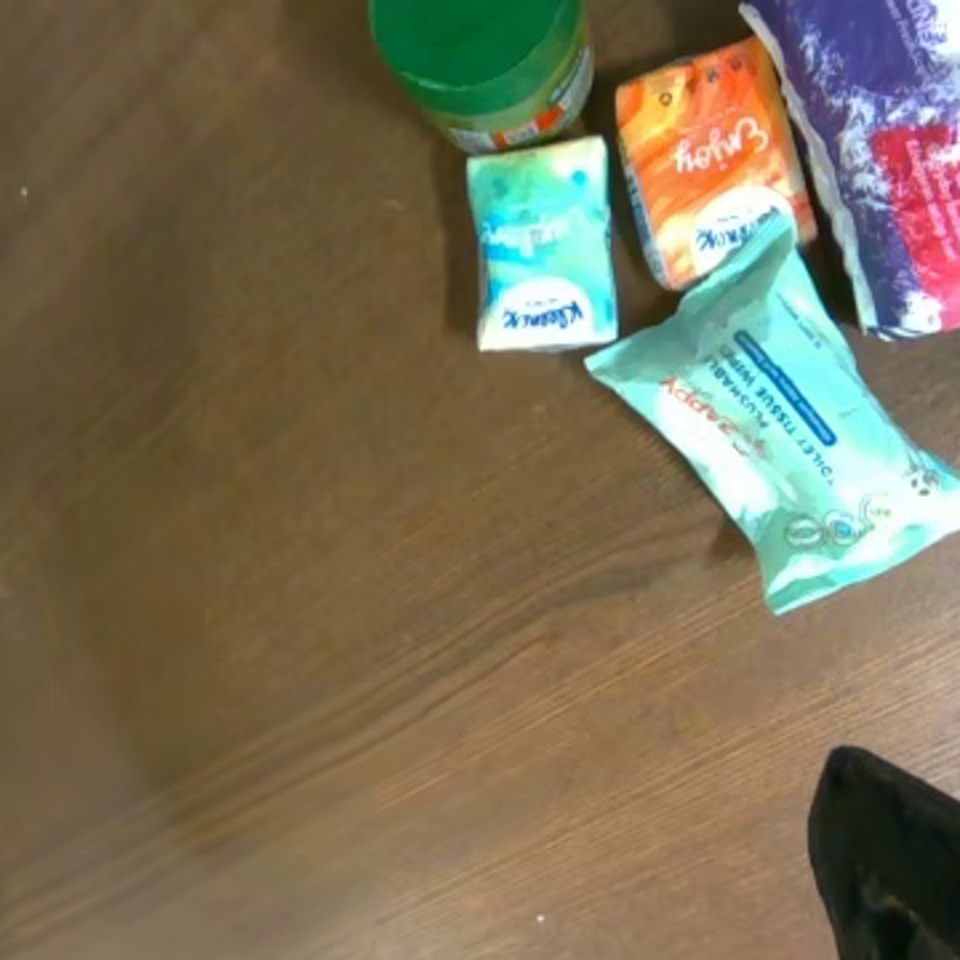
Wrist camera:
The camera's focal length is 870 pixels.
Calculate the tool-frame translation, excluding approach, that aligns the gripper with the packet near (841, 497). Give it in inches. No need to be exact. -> 6 inches to the right; 2 inches down
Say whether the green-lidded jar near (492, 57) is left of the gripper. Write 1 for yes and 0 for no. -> 0
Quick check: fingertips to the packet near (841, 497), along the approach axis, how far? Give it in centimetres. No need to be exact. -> Around 19 centimetres
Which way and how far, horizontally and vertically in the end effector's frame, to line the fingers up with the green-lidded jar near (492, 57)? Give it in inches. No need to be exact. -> 1 inch to the right, 3 inches up
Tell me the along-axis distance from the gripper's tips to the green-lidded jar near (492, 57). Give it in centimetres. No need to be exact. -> Around 23 centimetres
